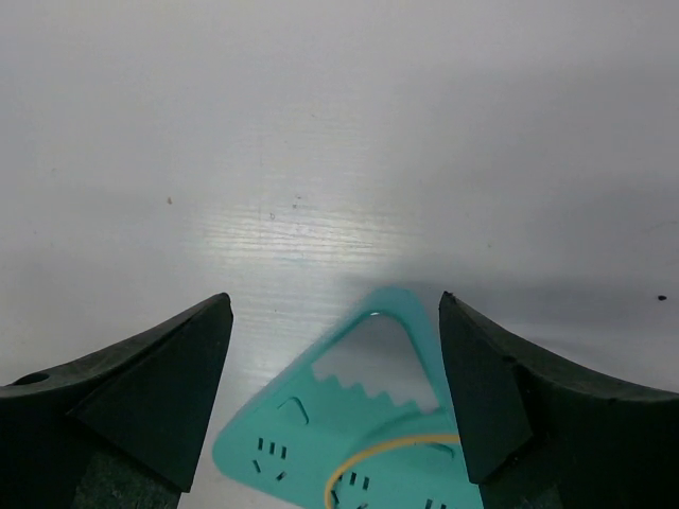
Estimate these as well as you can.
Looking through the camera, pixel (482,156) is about 207 millimetres away.
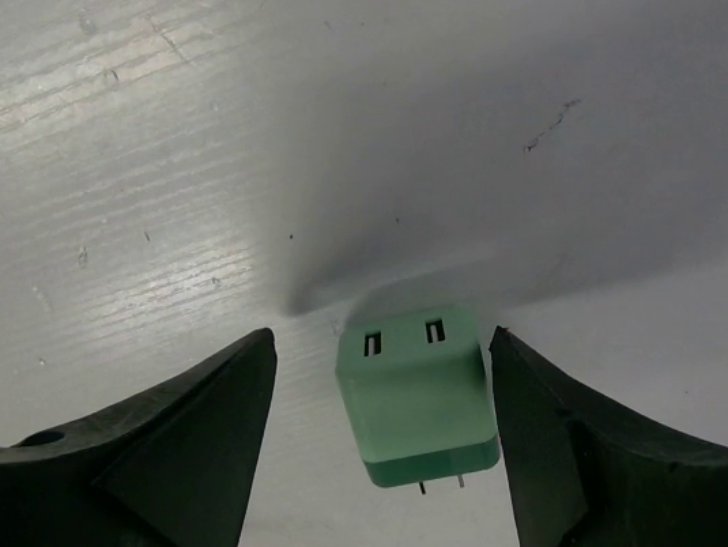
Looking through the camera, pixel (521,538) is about 110 millimetres away.
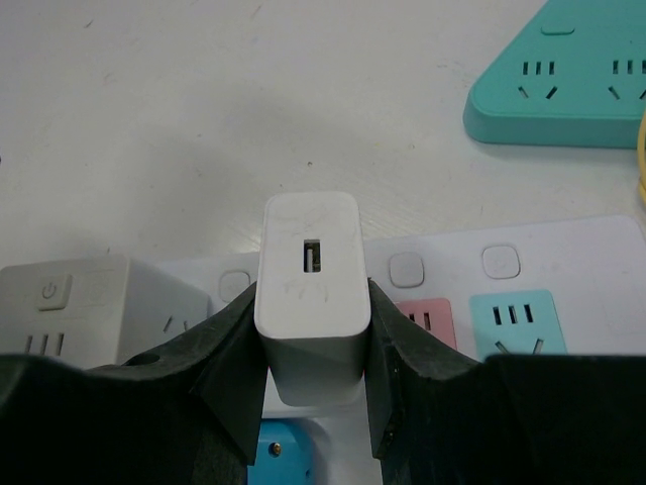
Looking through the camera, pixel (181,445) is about 62 millimetres away.
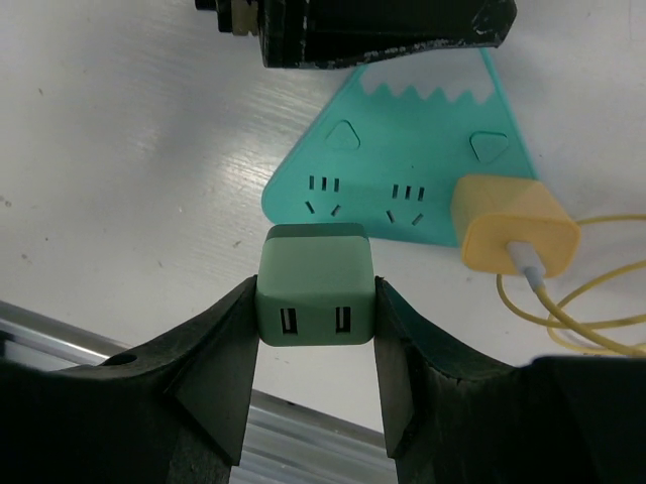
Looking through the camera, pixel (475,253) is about 157 millimetres away.
